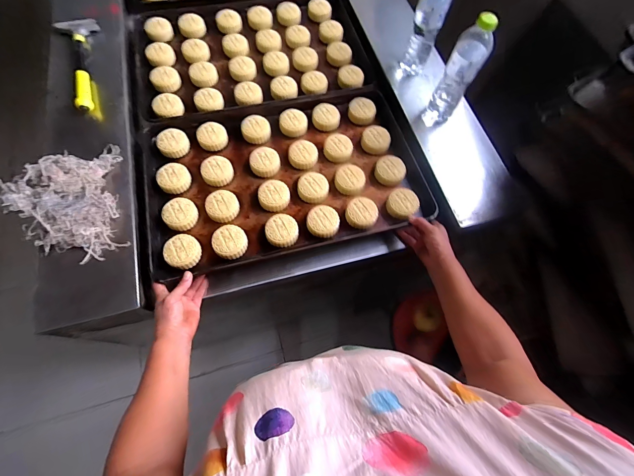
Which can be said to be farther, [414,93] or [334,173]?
[414,93]

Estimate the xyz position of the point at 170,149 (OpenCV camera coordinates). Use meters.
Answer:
(-0.335, -0.202, 0.699)

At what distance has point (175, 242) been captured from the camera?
0.60 metres

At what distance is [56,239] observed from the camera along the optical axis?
0.56 m

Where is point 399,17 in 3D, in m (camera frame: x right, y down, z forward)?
(0.271, -0.718, 1.001)

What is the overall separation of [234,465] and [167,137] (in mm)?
682

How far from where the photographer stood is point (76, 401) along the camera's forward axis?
1.46 m

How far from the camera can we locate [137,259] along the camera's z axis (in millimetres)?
594

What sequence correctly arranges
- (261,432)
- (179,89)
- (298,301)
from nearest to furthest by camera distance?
1. (261,432)
2. (179,89)
3. (298,301)

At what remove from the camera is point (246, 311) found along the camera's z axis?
4.550 feet

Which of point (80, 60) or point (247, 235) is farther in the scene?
point (80, 60)

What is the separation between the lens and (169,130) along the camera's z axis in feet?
2.36

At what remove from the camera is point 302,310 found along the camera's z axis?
1.43 metres

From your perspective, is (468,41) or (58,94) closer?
(468,41)

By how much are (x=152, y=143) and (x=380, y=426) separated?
2.403 ft

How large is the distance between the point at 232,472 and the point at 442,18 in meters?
0.86

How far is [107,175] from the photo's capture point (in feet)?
2.15

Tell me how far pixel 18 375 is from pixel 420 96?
191.0cm

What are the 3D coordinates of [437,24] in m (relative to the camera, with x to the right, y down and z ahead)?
(0.267, -0.473, 0.682)

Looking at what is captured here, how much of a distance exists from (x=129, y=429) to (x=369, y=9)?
130.4 centimetres

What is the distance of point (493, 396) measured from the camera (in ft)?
0.96

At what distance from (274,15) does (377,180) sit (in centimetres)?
61.6

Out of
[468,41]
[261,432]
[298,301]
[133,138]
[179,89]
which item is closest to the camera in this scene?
[261,432]
